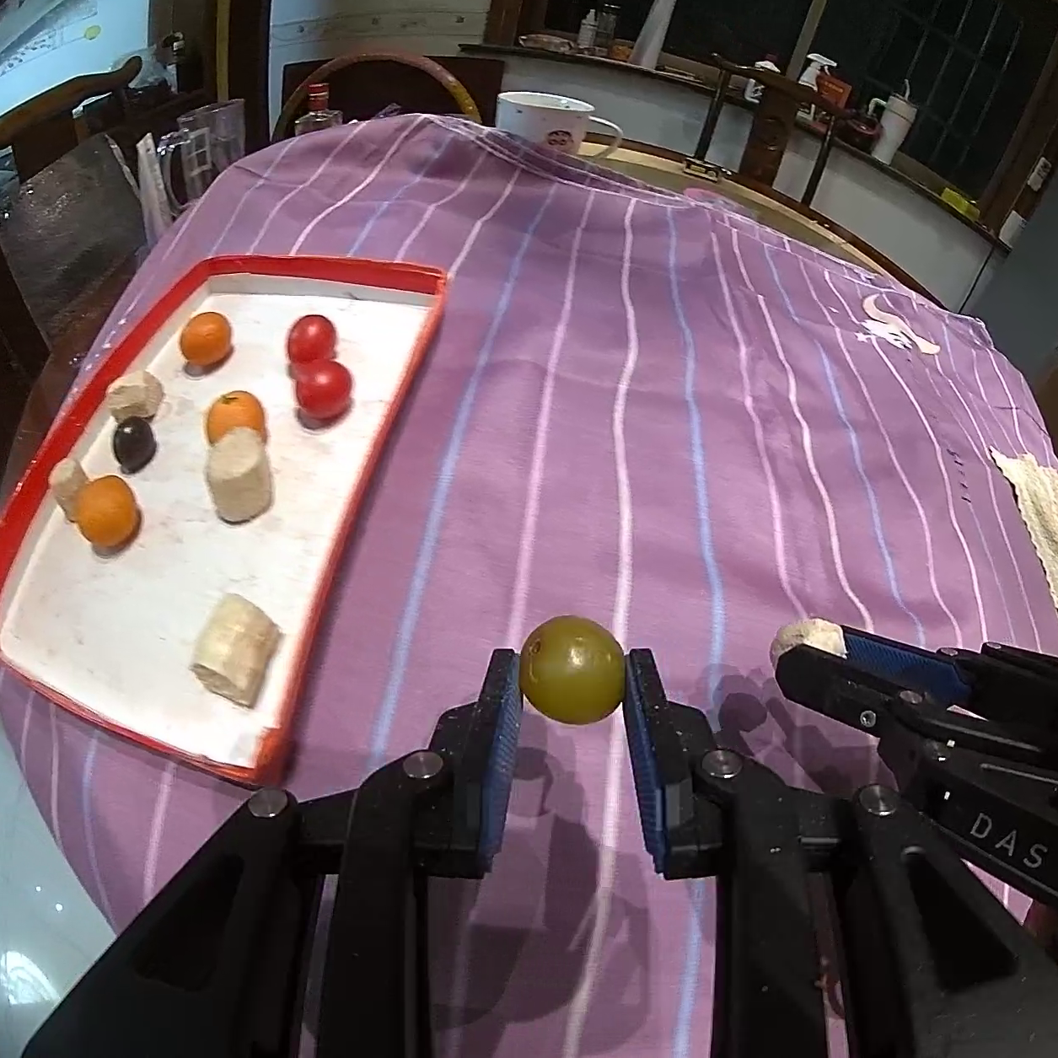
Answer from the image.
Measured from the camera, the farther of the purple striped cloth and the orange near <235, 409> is the purple striped cloth.
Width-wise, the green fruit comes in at 2.3cm.
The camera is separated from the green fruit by 10.9cm.
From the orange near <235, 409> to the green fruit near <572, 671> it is 20.6cm.
